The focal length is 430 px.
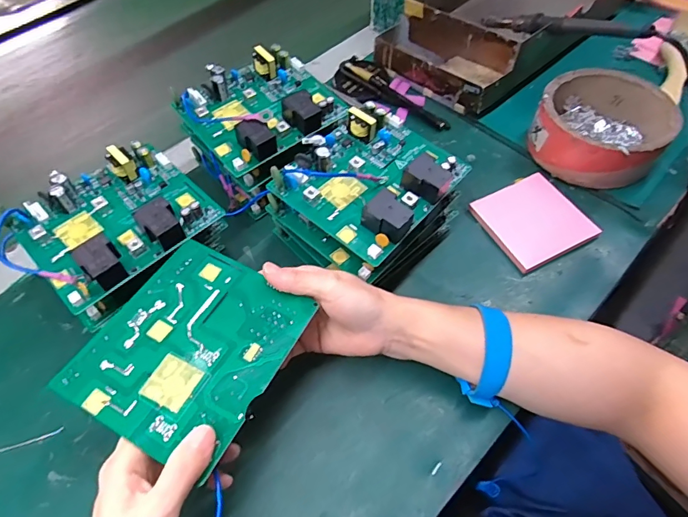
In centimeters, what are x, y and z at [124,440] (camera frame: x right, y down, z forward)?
(-12.4, 10.3, 23.8)

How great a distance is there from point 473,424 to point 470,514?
0.195 meters

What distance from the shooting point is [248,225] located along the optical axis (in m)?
0.428

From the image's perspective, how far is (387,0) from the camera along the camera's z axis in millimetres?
557

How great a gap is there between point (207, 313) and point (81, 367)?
8.1 cm

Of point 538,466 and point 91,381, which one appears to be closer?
point 91,381

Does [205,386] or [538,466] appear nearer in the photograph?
[205,386]

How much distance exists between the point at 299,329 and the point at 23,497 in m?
0.234

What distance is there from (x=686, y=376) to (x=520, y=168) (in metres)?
0.247

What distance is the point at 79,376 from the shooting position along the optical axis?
0.257m

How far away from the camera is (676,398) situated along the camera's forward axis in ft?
0.915

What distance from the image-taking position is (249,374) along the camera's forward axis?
26.5 centimetres

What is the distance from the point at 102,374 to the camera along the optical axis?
0.848ft

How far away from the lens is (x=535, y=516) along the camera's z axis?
0.439 m

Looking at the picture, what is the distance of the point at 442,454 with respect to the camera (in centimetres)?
31.1

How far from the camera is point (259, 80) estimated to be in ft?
1.392

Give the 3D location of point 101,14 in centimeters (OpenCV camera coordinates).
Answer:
(-38.5, -38.6, 68.2)

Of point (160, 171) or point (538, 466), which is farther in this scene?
point (538, 466)

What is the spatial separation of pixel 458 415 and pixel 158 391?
21.5 centimetres

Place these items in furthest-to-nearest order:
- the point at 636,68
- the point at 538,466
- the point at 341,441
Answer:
the point at 636,68, the point at 538,466, the point at 341,441

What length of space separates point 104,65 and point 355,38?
14.19 inches

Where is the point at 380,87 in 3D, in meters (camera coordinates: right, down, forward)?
(0.043, -0.202, 0.518)

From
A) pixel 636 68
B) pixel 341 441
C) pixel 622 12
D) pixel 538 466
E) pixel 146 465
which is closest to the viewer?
pixel 146 465
